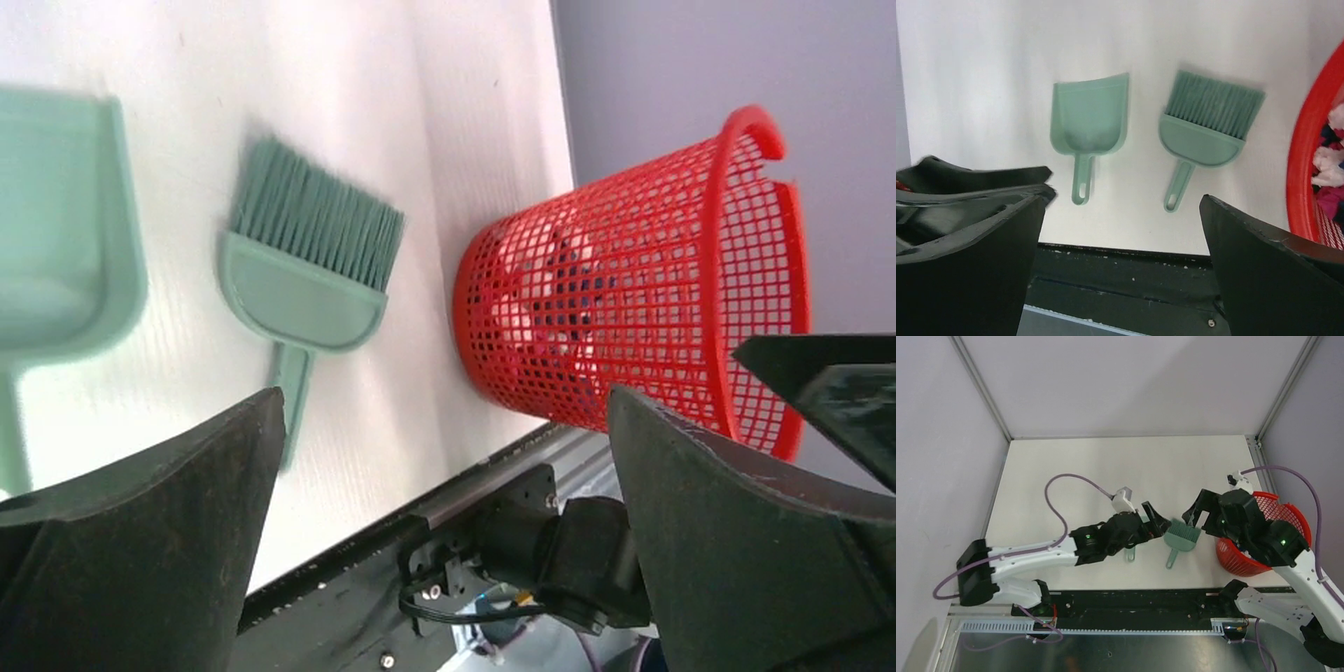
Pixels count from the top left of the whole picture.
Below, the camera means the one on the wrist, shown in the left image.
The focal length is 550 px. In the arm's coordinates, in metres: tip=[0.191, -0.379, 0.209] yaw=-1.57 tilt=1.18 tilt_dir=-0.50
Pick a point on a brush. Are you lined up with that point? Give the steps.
Brush: at (309, 266)
Where the gripper would land if it went straight down: (163, 393)
Error right in the image ≈ 0.082 m
Error up in the image ≈ 0.077 m
Image right, in the arm's axes = (cos(yaw), sin(yaw)) = (cos(-1.57), sin(-1.57)) = (0.001, -1.000)
Image up, in the arm's axes = (-sin(yaw), cos(yaw)) = (1.000, 0.001)
Move = error right · image right + error up · image up = 0.082 · (0.001, -1.000) + 0.077 · (1.000, 0.001) = (0.077, -0.082) m
Goal = tip + move = (0.191, -0.379) + (0.077, -0.082) = (0.268, -0.461) m
Distance to move = √(0.077² + (-0.082)²) = 0.112 m
Lined up (within 0.02 m)? 0.112 ≥ 0.02, so no
